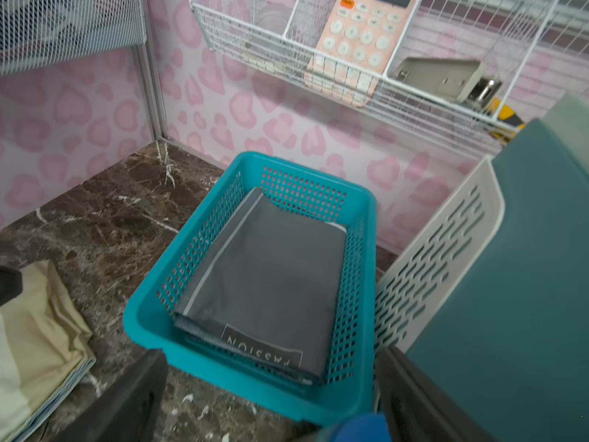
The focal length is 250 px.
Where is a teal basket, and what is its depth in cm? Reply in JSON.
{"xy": [307, 192], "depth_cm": 48.4}
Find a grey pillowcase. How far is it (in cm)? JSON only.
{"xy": [256, 304], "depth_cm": 35.5}
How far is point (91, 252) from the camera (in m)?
0.414
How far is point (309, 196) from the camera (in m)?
0.485
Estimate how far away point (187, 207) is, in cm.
50.6
